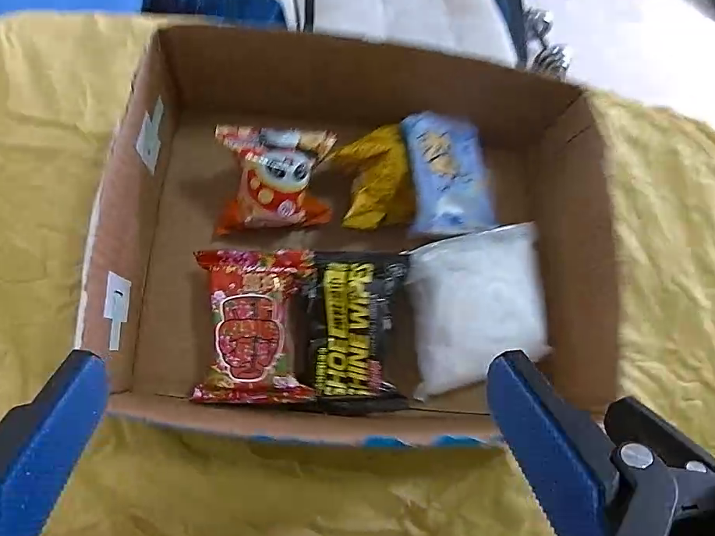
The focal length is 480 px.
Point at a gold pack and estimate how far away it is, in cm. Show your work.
Position in the image: (378, 178)
Edges: (362, 136), (382, 227)
Size in pixels = sqrt((382 - 362)**2 + (227 - 136)**2) = 93 px
Real size ~ 7.1 cm
Depth = focal length * real size / size in pixels = 480 * 7.1 / 93 = 36.6 cm
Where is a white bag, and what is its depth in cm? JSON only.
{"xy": [479, 303], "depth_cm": 30.9}
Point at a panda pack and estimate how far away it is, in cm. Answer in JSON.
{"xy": [273, 182], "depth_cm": 33.3}
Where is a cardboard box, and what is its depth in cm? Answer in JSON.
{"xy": [129, 186], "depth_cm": 31.0}
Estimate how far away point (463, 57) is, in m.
0.318
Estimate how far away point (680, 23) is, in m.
1.690
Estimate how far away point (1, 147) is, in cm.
38.2
